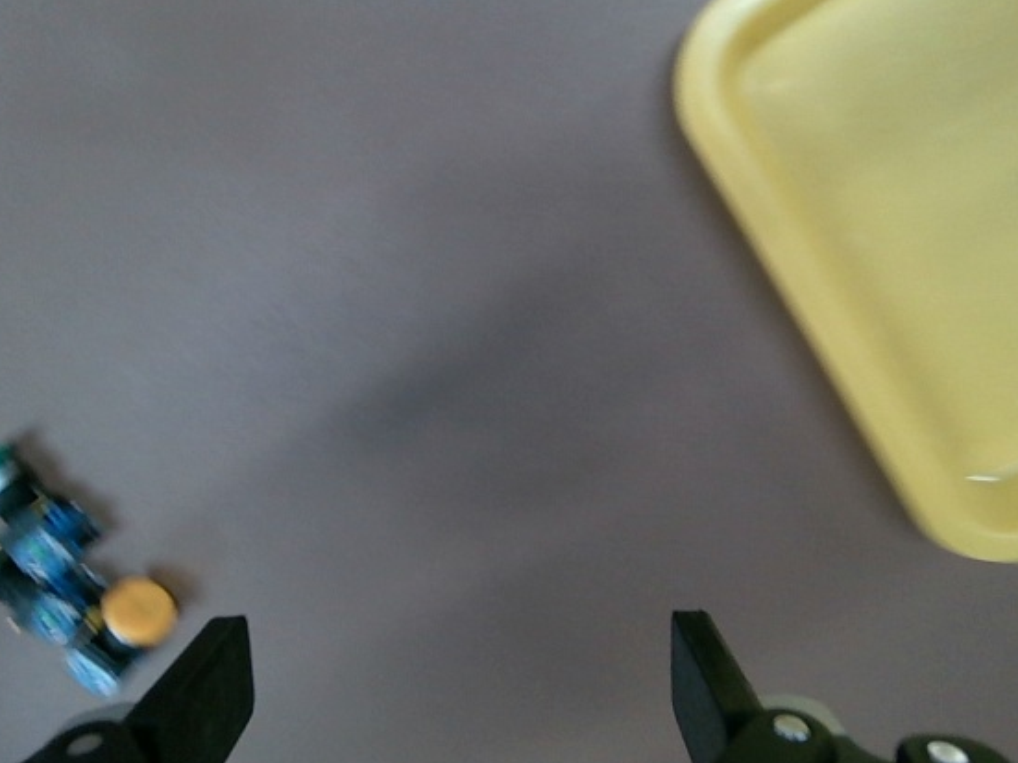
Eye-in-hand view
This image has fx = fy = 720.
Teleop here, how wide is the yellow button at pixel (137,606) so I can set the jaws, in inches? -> About 1.7 inches
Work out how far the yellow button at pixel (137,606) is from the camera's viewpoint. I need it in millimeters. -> About 414 millimeters
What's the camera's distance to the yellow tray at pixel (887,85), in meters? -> About 0.271 meters
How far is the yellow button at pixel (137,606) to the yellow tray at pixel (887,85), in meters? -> About 0.461 meters
